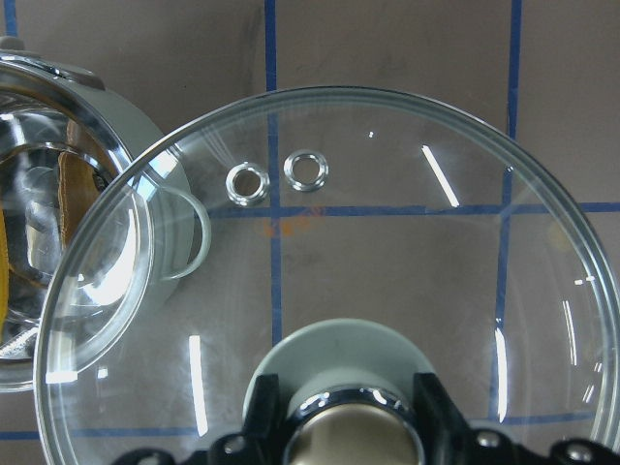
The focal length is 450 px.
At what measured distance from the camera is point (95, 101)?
32.0 centimetres

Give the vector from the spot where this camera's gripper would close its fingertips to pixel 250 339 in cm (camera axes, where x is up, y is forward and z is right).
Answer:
(-5.2, 29.6, -7.7)

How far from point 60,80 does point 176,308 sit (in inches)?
9.02

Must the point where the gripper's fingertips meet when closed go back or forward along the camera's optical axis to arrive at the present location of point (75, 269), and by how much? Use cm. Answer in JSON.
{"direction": "forward", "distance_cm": 2.0}

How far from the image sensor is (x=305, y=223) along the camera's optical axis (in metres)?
0.487

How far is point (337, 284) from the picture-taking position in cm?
47.0

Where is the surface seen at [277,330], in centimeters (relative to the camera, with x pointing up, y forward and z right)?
(-11.3, 50.0, -4.3)

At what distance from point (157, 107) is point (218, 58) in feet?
0.246

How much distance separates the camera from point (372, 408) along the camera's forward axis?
0.421 feet

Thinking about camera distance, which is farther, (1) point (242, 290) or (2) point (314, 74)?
(1) point (242, 290)

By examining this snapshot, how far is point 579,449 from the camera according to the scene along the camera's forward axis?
0.332ft

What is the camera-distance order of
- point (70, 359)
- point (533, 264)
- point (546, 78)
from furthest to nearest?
1. point (546, 78)
2. point (533, 264)
3. point (70, 359)

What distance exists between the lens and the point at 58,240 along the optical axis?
413 mm

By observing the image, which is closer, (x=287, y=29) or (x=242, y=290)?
(x=287, y=29)

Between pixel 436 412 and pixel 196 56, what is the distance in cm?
39.7

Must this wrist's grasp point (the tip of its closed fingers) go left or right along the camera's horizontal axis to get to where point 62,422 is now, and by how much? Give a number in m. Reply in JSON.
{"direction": "left", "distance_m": 0.115}

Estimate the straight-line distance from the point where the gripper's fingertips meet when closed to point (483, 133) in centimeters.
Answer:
12.3

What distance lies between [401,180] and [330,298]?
5.51 inches

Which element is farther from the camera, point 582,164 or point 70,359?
point 582,164

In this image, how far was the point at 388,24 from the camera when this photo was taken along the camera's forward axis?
42.8 centimetres

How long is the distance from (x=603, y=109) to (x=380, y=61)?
0.757ft

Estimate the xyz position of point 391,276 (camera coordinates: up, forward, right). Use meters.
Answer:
(-0.049, 0.463, 0.078)

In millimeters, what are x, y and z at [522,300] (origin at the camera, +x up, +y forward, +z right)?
(-67, 420, 194)

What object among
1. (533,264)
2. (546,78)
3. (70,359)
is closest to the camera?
(70,359)

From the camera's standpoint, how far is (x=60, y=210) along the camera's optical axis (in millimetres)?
406

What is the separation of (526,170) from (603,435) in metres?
0.121

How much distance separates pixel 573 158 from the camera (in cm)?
45.5
